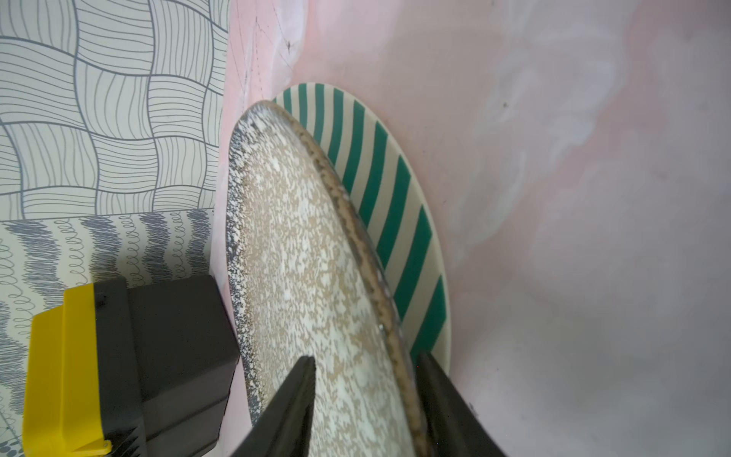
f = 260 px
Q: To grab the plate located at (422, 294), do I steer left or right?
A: right
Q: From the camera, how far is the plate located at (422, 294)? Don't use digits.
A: eleven centimetres
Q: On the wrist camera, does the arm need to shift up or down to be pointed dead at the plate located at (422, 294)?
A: up
